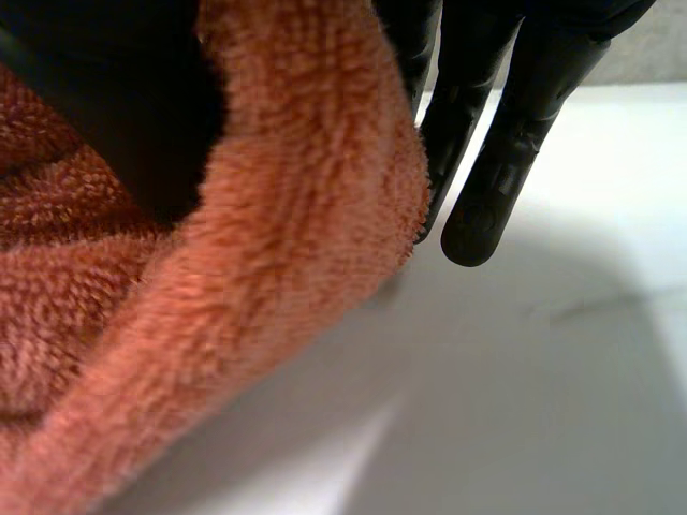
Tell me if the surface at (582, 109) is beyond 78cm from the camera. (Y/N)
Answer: N
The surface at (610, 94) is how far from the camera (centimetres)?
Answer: 42.4cm
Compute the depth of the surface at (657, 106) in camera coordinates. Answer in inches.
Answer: 13.8in
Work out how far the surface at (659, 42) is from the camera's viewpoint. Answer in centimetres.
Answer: 46.9cm
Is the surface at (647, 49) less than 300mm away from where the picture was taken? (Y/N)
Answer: N
